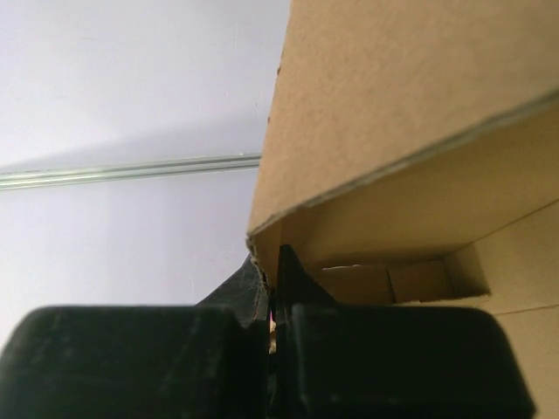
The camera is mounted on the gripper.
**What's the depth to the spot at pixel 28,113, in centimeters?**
62.1 centimeters

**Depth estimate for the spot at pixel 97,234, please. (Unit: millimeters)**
786 millimeters

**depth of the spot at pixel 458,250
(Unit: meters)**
0.304 meters

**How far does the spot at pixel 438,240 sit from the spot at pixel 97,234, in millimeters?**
753 millimeters

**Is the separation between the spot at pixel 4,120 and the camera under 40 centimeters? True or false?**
false

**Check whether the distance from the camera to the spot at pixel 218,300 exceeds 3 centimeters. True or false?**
true

